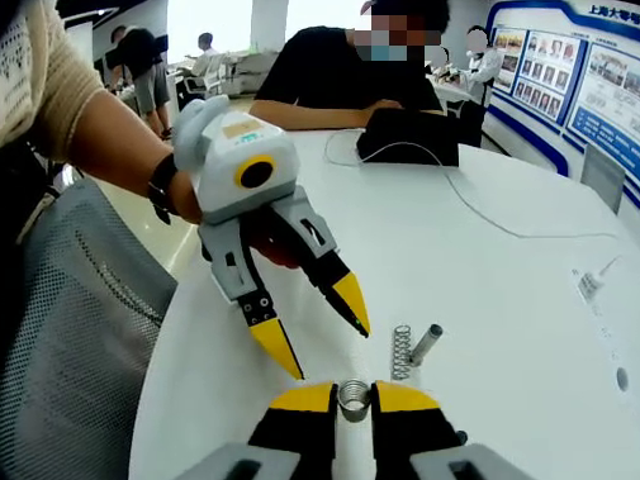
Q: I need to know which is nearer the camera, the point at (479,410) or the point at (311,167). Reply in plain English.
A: Depth-wise, of the point at (479,410) and the point at (311,167), the nearer is the point at (479,410).
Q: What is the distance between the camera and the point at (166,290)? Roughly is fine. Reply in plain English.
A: From where the picture was taken, the point at (166,290) is about 268 mm away.
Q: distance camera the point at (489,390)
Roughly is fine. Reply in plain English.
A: The distance between the lens and the point at (489,390) is 186 mm.
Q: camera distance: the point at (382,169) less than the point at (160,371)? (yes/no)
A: no
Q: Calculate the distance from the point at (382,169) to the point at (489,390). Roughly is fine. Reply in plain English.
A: The vector from the point at (382,169) to the point at (489,390) has a length of 414 mm.
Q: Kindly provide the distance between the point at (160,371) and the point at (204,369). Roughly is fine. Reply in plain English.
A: From the point at (160,371) to the point at (204,369) it is 50 mm.
